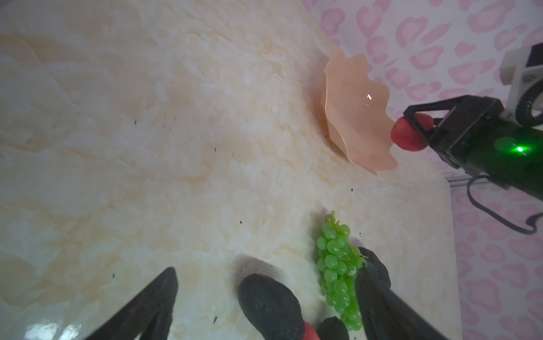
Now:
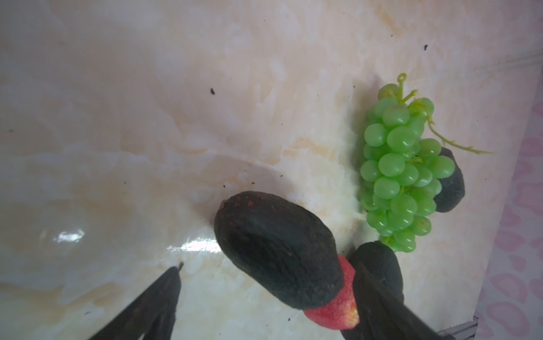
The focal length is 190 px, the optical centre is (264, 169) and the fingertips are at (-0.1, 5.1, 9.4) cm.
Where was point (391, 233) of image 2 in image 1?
[343, 311]
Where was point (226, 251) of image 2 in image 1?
[242, 305]
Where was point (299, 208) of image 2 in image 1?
[282, 286]
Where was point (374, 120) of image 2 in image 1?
[321, 234]
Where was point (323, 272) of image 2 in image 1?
[292, 319]
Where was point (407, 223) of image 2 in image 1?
[346, 300]
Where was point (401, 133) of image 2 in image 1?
[333, 244]
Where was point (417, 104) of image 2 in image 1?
[340, 228]
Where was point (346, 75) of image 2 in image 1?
[305, 209]
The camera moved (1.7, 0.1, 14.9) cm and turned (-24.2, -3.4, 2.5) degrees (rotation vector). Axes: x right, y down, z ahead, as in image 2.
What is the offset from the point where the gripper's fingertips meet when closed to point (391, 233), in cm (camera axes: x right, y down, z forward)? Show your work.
In image 1: (343, 311)
Lens distortion: small
Without the rotation = (343, 311) rotated by (24.2, 3.4, -2.5) degrees = (345, 210)
Parallax in x = 345 - 391 = -46 px
Pixels from centre = 345 - 264 = 81 px
Depth = (focal length * move right - pixels from centre * move ahead) / parallax = (190 * 1.7 - 81 * 14.9) / (-46) = (323 - 1206.9) / (-46) = -883.9 / (-46) = 19.2 cm
Right of the camera ≈ 12.8 cm
Down from the camera ≈ 6.1 cm
From the fingertips = (right, down, depth) - fingertips = (12.8, 6.1, 19.2) - (-0.1, 5.1, 9.4) = (12.9, 1.0, 9.8) cm
Between the fingers? no
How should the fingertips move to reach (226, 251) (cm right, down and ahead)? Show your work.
In image 1: (242, 305)
Lens distortion: small, but non-square pixels can throw off triangulation
Depth by eye ≈ 10.4 cm
Right of the camera ≈ -2.1 cm
Down from the camera ≈ 4.2 cm
From the fingertips = (right, down, depth) - fingertips = (-2.1, 4.2, 10.4) - (-0.1, 5.1, 9.4) = (-2.0, -0.9, 1.0) cm
Between the fingers? maybe
